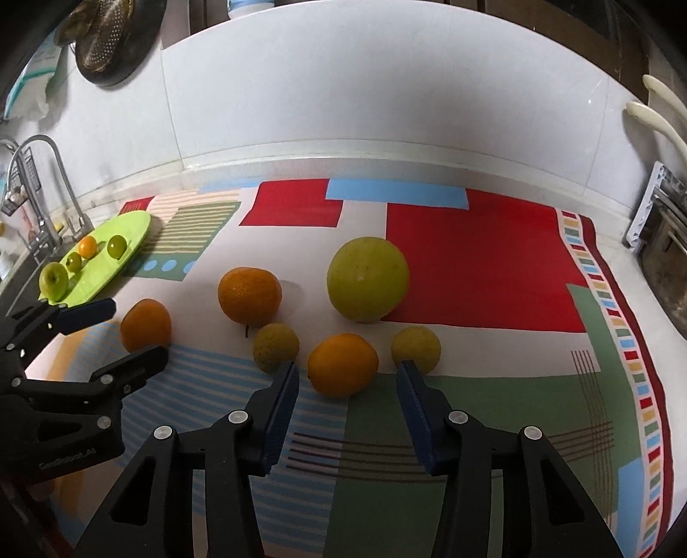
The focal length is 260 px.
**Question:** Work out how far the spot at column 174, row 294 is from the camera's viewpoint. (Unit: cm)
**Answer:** Roughly 18.8 cm

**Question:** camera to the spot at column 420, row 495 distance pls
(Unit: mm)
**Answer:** Roughly 94 mm

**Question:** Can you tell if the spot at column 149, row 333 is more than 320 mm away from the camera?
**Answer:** No

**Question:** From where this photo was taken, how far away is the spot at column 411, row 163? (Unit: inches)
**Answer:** Roughly 10.4 in

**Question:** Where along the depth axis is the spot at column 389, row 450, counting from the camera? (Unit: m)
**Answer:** Roughly 0.112 m

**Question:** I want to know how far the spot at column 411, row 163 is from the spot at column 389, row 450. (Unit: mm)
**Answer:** Roughly 276 mm

